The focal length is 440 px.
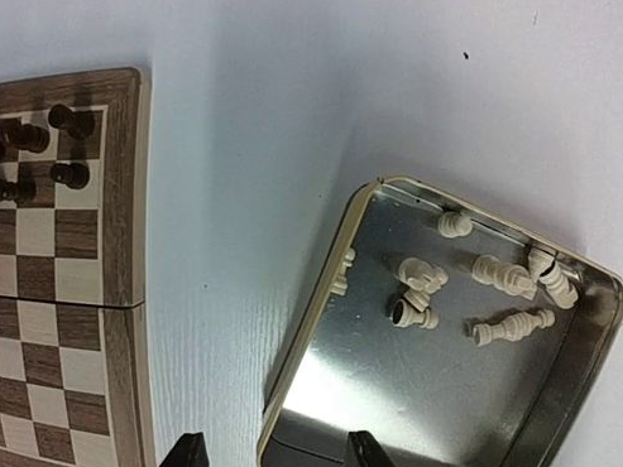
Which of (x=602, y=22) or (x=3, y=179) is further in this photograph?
(x=602, y=22)

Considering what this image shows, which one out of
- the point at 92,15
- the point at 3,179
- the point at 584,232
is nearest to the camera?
the point at 3,179

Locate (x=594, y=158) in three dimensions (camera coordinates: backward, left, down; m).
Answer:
(-0.270, -0.208, -0.054)

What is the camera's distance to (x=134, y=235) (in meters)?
0.24

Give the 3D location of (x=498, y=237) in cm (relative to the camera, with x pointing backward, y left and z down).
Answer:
(-26.6, -12.2, 0.3)

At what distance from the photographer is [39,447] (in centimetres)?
23.8

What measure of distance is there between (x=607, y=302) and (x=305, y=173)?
215mm

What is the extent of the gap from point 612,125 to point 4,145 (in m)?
0.43

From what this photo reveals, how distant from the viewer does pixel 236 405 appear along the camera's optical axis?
0.27m

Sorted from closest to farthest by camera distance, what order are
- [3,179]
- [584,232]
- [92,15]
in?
[3,179]
[92,15]
[584,232]

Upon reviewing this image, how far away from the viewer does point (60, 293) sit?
0.23 metres

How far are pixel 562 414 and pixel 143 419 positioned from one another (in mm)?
273

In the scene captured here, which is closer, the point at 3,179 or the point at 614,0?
the point at 3,179

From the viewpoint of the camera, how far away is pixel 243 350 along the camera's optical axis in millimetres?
265

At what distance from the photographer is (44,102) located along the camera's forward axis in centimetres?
22.9

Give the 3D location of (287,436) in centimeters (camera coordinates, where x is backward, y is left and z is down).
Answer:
(-26.6, 1.4, 13.4)

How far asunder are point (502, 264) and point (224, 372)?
0.19 meters

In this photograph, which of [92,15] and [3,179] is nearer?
[3,179]

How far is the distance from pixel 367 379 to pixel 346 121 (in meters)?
0.16

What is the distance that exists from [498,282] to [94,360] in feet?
0.80

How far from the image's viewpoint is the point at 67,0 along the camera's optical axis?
24.9cm

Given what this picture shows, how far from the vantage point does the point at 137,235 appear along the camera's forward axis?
24.3cm

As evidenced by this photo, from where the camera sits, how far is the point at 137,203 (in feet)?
0.79
